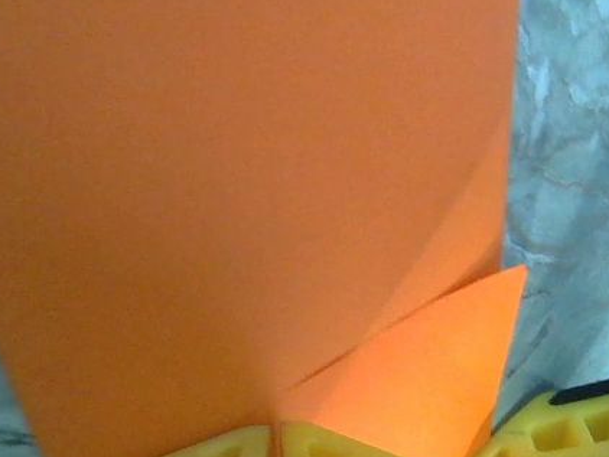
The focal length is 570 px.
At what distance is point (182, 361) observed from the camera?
0.075 m

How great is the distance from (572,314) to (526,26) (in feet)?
0.309

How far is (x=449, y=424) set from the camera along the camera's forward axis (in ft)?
0.435

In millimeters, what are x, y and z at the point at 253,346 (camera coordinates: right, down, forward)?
(-8, 18, 84)

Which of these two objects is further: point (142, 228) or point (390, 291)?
point (390, 291)

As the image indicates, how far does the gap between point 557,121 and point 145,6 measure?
0.106m

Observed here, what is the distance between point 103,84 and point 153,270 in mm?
23

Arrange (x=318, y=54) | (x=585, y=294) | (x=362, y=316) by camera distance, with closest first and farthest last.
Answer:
(x=318, y=54) < (x=362, y=316) < (x=585, y=294)

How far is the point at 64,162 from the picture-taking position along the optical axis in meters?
0.059

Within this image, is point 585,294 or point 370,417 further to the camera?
point 585,294

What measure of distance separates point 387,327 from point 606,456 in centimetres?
7.1

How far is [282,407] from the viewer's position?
0.092 meters

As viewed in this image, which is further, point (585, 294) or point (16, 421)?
point (585, 294)

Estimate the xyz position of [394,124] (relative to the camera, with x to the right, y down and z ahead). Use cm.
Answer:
(1.4, -1.7, 9.4)

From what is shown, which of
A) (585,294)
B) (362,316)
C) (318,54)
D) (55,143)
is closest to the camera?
(55,143)

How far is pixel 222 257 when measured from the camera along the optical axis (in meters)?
0.076

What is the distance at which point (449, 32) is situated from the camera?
0.323 feet

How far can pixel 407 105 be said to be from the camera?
0.311 ft

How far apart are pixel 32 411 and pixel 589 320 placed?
17.2cm

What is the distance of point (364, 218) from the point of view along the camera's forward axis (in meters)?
0.094

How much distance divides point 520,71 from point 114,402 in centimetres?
10.0

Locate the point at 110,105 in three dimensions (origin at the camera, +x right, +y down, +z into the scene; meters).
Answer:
(-0.021, -0.013, 0.061)

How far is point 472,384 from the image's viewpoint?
136 mm
